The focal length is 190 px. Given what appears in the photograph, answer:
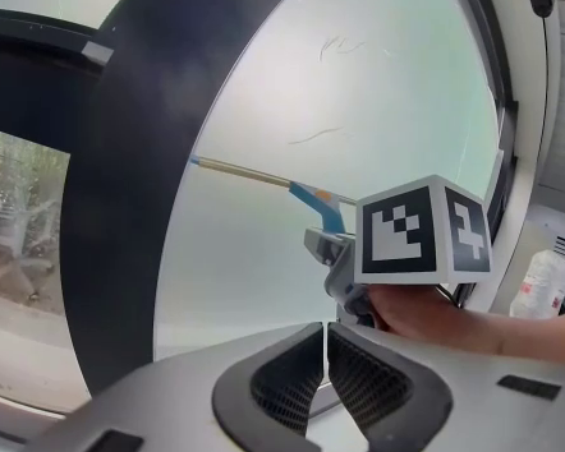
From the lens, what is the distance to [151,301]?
0.781ft

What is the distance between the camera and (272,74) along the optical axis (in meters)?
0.226

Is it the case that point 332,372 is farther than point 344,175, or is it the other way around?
point 344,175

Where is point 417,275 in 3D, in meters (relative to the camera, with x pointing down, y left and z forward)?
(0.028, -0.076, 0.091)

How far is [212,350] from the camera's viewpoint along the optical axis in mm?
75

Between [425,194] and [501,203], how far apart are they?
7.597 ft

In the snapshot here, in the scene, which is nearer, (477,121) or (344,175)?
(344,175)

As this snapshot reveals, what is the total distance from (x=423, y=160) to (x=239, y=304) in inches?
22.08

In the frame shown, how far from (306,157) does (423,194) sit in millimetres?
213

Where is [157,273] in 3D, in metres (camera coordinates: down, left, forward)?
(0.059, 0.161, 0.232)

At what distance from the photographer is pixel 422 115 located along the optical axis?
0.371m

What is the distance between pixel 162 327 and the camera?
10.51 inches

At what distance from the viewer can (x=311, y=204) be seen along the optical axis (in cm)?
29.5

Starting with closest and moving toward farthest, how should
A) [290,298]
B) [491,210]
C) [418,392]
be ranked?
1. [418,392]
2. [290,298]
3. [491,210]

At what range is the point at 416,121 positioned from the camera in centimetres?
36.7

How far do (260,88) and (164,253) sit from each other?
24.6 centimetres

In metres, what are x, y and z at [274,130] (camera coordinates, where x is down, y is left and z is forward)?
(-0.130, 0.014, 0.254)

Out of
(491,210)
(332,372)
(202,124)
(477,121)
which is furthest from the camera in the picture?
(491,210)

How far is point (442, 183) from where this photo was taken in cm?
9.2

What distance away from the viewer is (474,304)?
1348mm

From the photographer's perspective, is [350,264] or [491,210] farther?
[491,210]

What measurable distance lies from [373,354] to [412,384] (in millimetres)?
22
